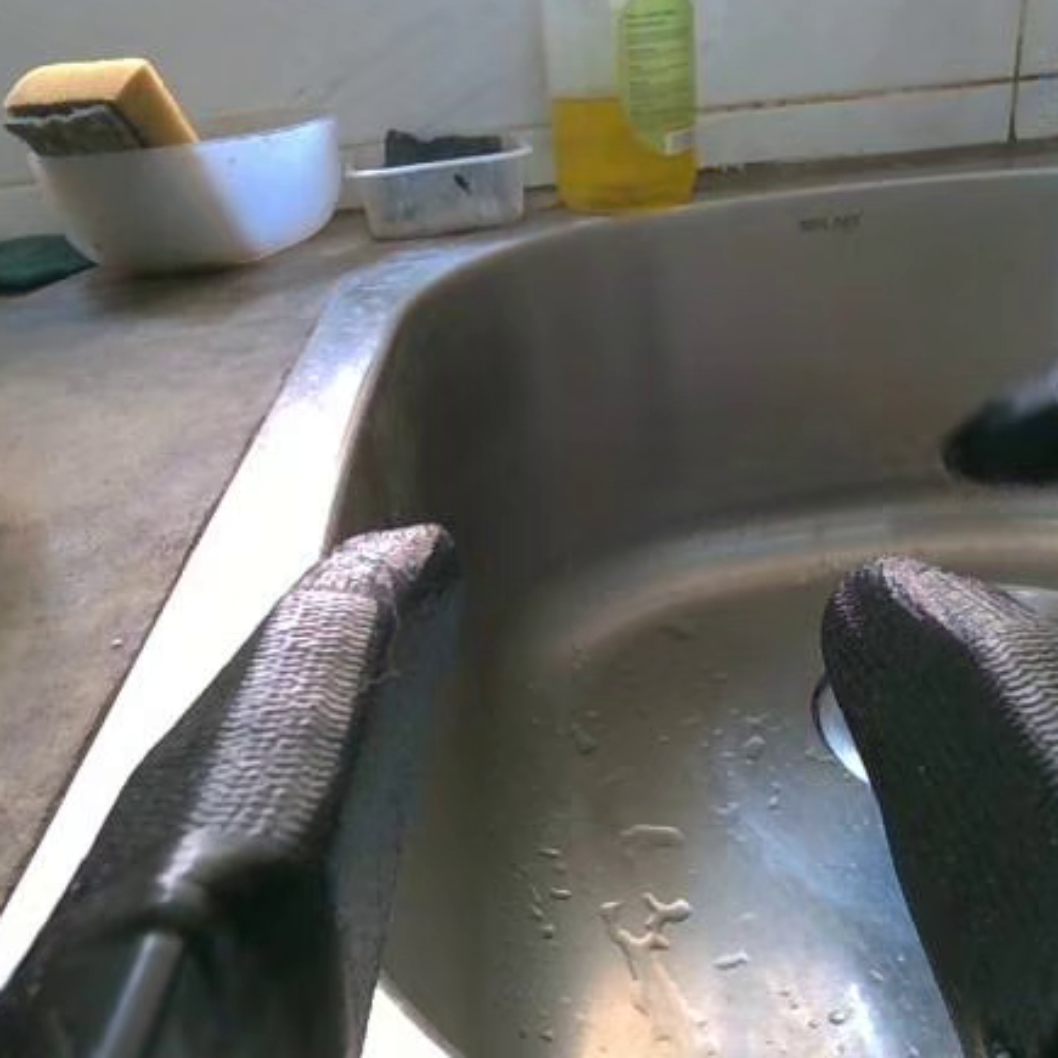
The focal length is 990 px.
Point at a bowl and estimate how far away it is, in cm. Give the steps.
Location: (217, 200)
Edge pixels: (61, 218), (339, 184)
Apparent span = sqrt((339 - 61)^2 + (218 - 184)^2) = 280 px
True span: about 11.9 cm
Distance = focal length * true span / apparent span = 990 * 11.9 / 280 = 42.1 cm
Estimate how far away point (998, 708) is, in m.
0.072
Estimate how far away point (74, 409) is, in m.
0.296
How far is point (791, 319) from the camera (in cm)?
51.0
